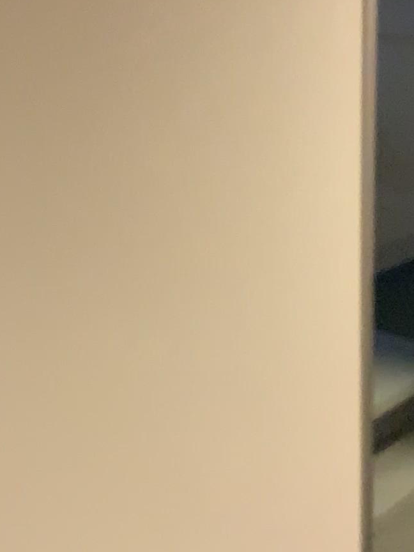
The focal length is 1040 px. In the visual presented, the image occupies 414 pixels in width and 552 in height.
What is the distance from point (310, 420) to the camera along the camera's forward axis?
1.16 m

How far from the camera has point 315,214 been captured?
1.09 metres

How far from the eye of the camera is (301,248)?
108cm

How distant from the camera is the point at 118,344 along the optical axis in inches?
35.7

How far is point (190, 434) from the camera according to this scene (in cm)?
100

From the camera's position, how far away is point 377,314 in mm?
2754

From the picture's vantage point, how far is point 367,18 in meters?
1.12

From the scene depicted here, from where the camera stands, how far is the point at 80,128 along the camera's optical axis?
2.69 ft

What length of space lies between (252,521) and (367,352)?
0.34 meters

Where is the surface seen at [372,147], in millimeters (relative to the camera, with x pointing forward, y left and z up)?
(2391, -385, 298)

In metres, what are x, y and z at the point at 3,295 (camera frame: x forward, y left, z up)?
(0.80, 0.16, -0.01)

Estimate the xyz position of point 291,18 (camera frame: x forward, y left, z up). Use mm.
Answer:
(997, -83, 253)

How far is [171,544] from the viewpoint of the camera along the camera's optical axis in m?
1.02
